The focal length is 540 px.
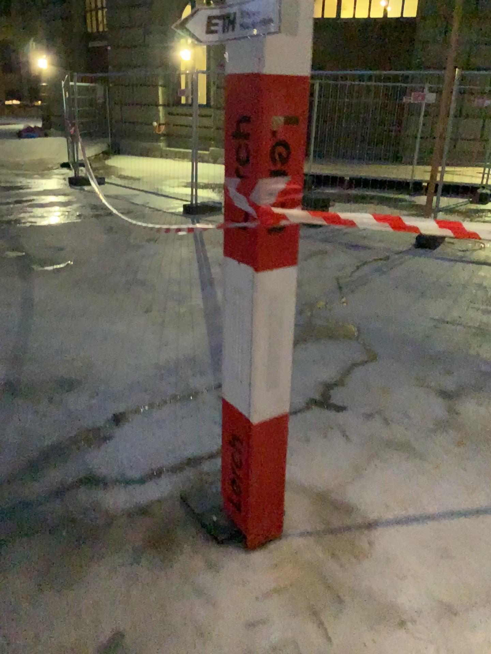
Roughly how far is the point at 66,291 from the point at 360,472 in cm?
306

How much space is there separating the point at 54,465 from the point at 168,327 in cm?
172

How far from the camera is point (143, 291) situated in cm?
470

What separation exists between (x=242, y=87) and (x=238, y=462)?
115cm

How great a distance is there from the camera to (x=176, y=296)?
4617 millimetres

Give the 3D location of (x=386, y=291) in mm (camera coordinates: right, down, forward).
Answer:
(1298, -262, 4977)

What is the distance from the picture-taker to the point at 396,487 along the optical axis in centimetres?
230

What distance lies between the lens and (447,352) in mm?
3697

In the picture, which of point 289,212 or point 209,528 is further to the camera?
point 209,528

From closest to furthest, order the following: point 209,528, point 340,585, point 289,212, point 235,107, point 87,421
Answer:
point 235,107 → point 289,212 → point 340,585 → point 209,528 → point 87,421

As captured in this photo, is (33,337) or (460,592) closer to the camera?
(460,592)

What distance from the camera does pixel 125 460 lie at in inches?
93.4

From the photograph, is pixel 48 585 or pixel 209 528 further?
pixel 209 528

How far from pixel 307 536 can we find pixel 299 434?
689 mm

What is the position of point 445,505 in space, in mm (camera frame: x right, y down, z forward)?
(811, 753, 2199)

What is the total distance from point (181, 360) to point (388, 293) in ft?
7.65

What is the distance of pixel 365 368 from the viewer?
11.2 feet

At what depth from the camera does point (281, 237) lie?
151cm

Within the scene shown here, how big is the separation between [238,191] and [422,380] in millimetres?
2231

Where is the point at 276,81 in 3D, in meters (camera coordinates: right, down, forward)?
(0.08, -0.59, 1.35)

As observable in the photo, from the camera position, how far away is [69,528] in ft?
6.46

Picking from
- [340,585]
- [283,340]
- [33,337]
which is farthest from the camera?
[33,337]

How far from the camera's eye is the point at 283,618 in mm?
1662
